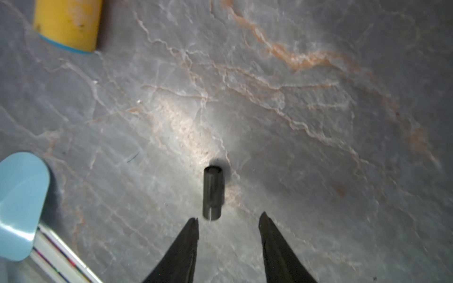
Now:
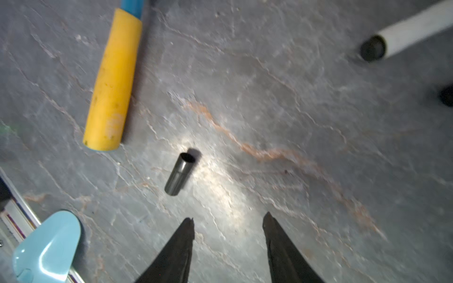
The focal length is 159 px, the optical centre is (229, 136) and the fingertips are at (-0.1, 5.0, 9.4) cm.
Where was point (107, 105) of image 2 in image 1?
out of view
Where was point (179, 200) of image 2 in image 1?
[181, 131]
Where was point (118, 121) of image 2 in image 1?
[90, 1]
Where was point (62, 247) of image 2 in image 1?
[26, 200]
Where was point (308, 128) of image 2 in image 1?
[370, 17]
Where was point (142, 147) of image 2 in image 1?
[128, 55]
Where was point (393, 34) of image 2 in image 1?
out of view
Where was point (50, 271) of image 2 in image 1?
[15, 229]
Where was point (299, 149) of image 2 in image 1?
[352, 50]
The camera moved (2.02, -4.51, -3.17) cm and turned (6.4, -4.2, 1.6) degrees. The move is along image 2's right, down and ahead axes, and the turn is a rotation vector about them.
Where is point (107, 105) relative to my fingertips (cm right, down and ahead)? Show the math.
In image 1: out of view, so can't triangulate
Depth ≈ 12.1 cm
Right of the camera ≈ -9.3 cm
Down from the camera ≈ -2.2 cm
Offset = (right, down, depth) - fingertips = (-9.3, -2.2, 12.1) - (-0.1, 5.0, 9.4) = (-9.2, -7.2, 2.7) cm
Between the fingers? no
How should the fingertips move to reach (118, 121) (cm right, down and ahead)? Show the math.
In image 1: (90, 1)
Lens distortion: small
Corrected for the turn = (90, 1) rotated by (-6.4, 4.2, -1.6) degrees = (116, 38)
Parallax in y = 38 - 121 = -83 px
Pixels from centre = 38 - 136 = -98 px
Depth = (focal length · move down - pixels from centre · move ahead) / parallax = (159 · (-4.51) - (-98) · (-3.17)) / (-83) = (-717.09 - 310.66) / (-83) = -1027.75 / (-83) = 12.4 cm
Right of the camera = (x - centre x) · depth / focal length = (118 - 229) · 12.4 / 159 = -8.7 cm
Down from the camera = (y - centre y) · depth / focal length = (121 - 136) · 12.4 / 159 = -1.2 cm
Offset = (right, down, depth) - fingertips = (-8.7, -1.2, 12.4) - (-0.1, 5.0, 9.4) = (-8.6, -6.2, 3.0) cm
Between the fingers? no
